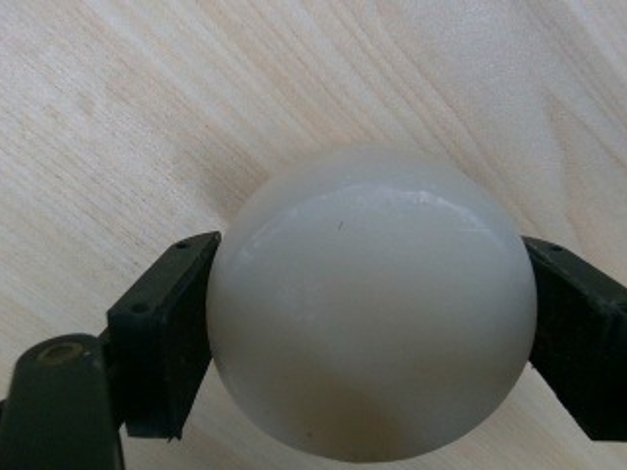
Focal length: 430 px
What's the camera's distance to the white ball at pixel (373, 302)?
A: 75 millimetres
B: 615 millimetres
C: 152 millimetres
D: 306 millimetres
A: 75 millimetres
Estimate the distance that separates the spot at pixel (289, 124) and the white ball at pixel (373, 302).
A: 61 millimetres
B: 20 millimetres
C: 11 millimetres
D: 35 millimetres
A: 61 millimetres
The spot at pixel (367, 106): less than 60 millimetres from camera?
A: No
B: Yes
A: No
